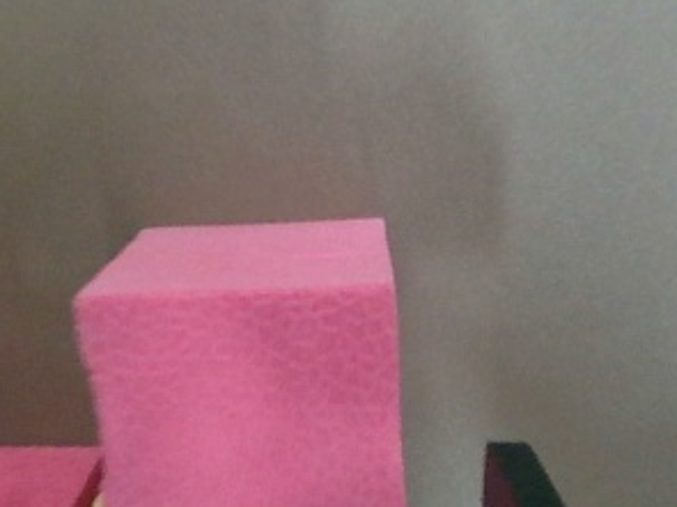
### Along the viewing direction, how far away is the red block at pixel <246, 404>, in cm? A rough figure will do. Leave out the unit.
16

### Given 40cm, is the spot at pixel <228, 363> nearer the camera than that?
yes

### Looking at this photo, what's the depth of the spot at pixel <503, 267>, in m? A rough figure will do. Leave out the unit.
0.22

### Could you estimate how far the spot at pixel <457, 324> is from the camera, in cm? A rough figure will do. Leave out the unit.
22

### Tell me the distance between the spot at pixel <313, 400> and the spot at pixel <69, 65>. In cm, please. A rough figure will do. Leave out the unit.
10

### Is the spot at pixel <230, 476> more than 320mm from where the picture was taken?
no

